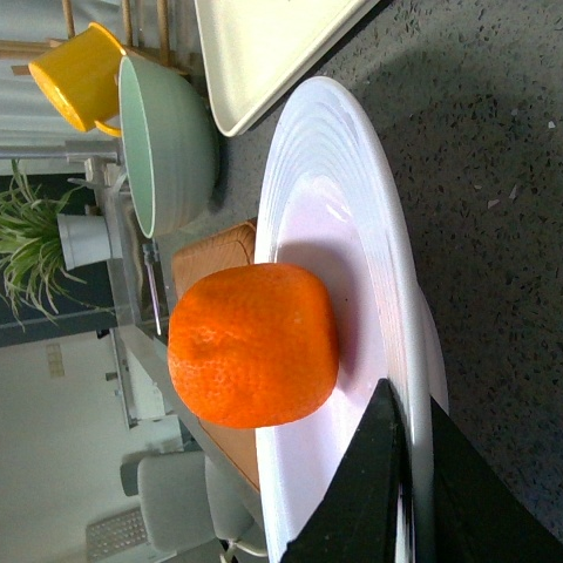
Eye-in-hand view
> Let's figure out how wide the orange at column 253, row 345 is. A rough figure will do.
6 centimetres.
